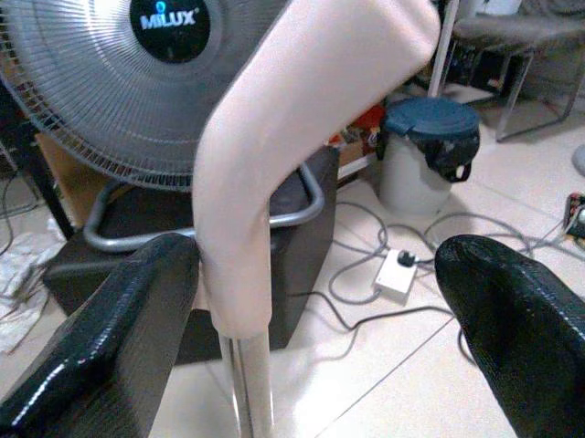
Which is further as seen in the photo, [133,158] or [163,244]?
[133,158]

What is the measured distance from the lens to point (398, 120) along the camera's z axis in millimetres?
1020

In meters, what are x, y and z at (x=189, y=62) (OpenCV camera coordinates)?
(-0.138, -0.208, 0.496)

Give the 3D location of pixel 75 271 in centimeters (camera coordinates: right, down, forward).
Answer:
(-35.0, 8.9, 59.5)

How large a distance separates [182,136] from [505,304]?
21.19 inches

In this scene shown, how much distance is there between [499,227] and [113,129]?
1.086 m

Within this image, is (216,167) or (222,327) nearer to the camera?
(216,167)

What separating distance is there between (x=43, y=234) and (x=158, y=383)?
1.103 m

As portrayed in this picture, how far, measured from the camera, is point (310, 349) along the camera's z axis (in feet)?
2.726

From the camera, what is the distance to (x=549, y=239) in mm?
1075

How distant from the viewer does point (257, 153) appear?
0.074 meters

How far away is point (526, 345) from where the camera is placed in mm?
69

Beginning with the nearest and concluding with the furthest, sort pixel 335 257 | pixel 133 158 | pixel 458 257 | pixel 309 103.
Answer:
1. pixel 309 103
2. pixel 458 257
3. pixel 133 158
4. pixel 335 257

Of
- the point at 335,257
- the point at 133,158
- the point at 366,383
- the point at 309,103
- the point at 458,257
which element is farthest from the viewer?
the point at 335,257

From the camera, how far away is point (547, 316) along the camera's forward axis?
6.3cm

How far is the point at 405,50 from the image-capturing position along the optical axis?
0.062 m

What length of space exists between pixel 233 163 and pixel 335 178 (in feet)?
2.864

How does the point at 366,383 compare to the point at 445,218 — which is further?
the point at 445,218

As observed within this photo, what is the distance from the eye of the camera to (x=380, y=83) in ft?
0.216

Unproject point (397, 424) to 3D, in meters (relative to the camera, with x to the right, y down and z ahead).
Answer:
(0.202, 0.401, 0.707)

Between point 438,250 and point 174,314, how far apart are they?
7.0 cm

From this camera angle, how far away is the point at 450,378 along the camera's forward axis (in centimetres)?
77.3

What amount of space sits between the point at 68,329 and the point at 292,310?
75.1cm
